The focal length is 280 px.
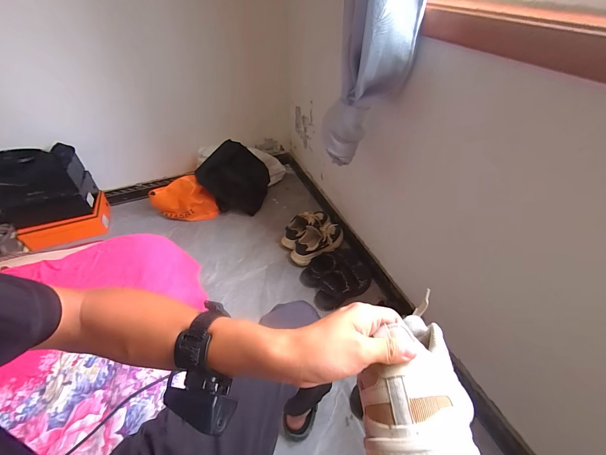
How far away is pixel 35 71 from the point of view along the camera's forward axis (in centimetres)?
159.0

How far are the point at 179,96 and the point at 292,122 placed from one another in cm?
73.4

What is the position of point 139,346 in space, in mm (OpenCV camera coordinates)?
(-162, 118, 282)

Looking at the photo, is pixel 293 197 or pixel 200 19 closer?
pixel 200 19

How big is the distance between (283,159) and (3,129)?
66.06 inches

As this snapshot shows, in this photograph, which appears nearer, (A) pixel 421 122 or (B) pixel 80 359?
(B) pixel 80 359

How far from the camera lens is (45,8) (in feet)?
4.482

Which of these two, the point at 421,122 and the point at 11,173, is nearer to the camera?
the point at 421,122

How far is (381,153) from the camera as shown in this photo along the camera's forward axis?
120.4cm

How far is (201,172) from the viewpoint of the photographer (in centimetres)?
165.0

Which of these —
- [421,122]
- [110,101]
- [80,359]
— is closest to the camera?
[80,359]

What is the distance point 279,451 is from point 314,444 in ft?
0.369

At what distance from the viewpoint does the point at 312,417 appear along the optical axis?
3.008 ft

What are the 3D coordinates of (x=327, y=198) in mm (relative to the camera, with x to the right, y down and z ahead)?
(138, -166, 1624)

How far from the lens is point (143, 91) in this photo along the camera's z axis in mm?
1742

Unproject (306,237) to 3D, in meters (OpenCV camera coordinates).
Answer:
(0.015, 0.049, 1.402)

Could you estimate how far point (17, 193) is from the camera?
4.843ft

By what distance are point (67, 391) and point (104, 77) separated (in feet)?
5.867

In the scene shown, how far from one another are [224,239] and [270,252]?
11.70 inches

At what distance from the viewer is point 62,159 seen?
162.4 centimetres

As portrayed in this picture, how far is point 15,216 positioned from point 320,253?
162.7 cm

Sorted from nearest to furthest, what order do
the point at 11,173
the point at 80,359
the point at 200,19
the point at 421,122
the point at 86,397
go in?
the point at 86,397, the point at 80,359, the point at 421,122, the point at 200,19, the point at 11,173

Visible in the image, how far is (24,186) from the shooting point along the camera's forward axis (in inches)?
57.85
